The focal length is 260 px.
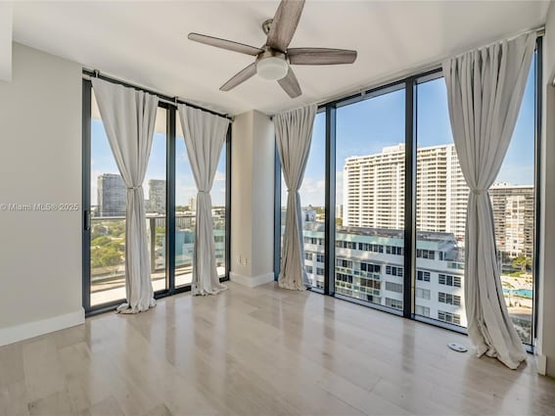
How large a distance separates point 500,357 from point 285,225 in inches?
99.5

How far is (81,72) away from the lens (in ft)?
8.35

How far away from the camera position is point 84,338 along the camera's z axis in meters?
2.27

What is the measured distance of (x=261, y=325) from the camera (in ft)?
8.62

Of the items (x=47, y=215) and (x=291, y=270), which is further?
(x=291, y=270)

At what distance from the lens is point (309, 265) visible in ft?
12.4

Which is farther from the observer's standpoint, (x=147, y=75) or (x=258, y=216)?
(x=258, y=216)

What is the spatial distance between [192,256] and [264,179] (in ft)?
5.10

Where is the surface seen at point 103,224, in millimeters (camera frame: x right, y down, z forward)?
(-1948, 185, 2838)

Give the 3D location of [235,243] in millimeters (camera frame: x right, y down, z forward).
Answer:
(-664, 547, 4048)

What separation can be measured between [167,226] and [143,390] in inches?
80.3

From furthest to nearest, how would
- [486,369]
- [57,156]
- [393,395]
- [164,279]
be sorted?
[164,279] → [57,156] → [486,369] → [393,395]

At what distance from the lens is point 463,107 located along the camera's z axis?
236 centimetres

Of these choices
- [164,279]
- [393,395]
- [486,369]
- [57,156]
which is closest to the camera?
[393,395]

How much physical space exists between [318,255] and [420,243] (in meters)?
1.30

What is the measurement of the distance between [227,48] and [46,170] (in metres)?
2.03

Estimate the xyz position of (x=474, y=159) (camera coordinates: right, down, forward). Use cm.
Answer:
(165, -41, 229)

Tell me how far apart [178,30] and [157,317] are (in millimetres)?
2704

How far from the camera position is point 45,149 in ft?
7.62

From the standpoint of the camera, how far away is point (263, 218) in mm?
4021

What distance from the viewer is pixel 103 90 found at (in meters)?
2.67

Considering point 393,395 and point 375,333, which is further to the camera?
point 375,333

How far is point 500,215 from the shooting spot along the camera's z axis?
239 cm
